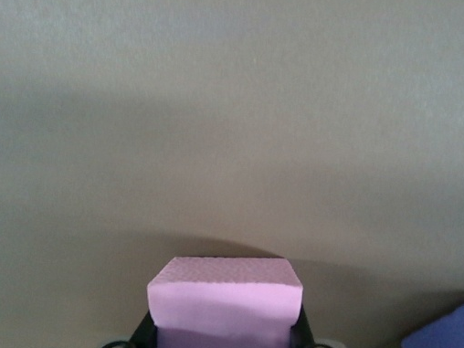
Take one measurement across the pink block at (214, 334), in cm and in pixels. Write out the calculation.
Actual size ≈ 4.7 cm
Opposite edges: (158, 334), (289, 334)
Size in the image = 289 - 158 = 131 px
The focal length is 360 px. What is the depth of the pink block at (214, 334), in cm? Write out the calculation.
Depth = focal length × actual size / size in the image = 360 × 4.7 / 131 = 12.9 cm
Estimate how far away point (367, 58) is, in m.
0.163
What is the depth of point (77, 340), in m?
0.208
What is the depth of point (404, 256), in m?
0.188
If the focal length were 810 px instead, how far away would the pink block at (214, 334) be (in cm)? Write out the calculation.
Depth = focal length × actual size / size in the image = 810 × 4.7 / 131 = 29.1 cm
